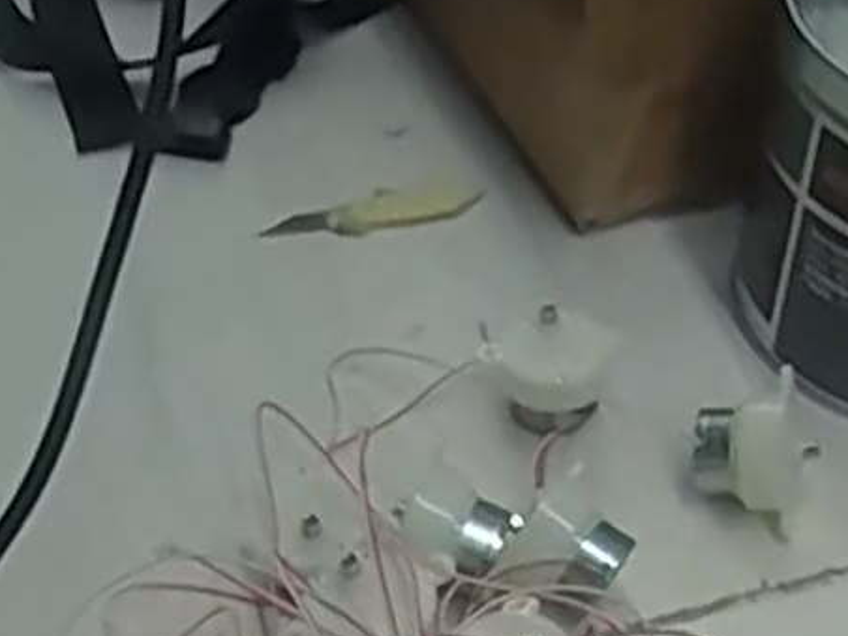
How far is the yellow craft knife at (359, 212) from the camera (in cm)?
45.3
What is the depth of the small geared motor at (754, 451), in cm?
36.1
